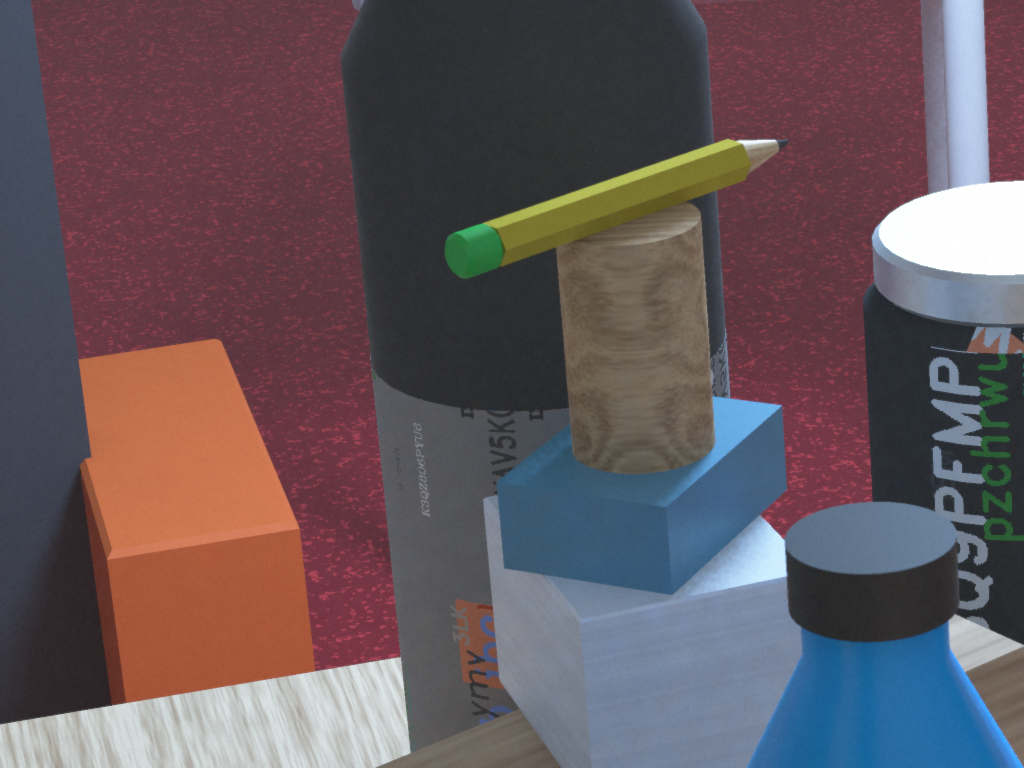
Operator: Tell me if the cylinder at pixel 638,344 is beyond 40 cm from the camera.
[1] Yes
[2] No
Robot: 1
Operator: Tell me if the block at pixel 642,510 is beyond 30 cm from the camera.
[1] No
[2] Yes
Robot: 2
Operator: Tell me if the spot at 712,69 is beyond 300 cm from the camera.
[1] Yes
[2] No
Robot: 1
Operator: Tell me if the spot at 493,686 is beyond 200 cm from the camera.
[1] Yes
[2] No
Robot: 2
Operator: Tell me if the pencil at pixel 604,205 is beyond 50 cm from the camera.
[1] No
[2] Yes
Robot: 2
Operator: Tell me if the spot at 897,199 is beyond 200 cm from the camera.
[1] Yes
[2] No
Robot: 1
Operator: How far does the camera sit from the spot at 1008,338?
[1] 142 cm
[2] 98 cm
[3] 205 cm
[4] 298 cm
Robot: 2
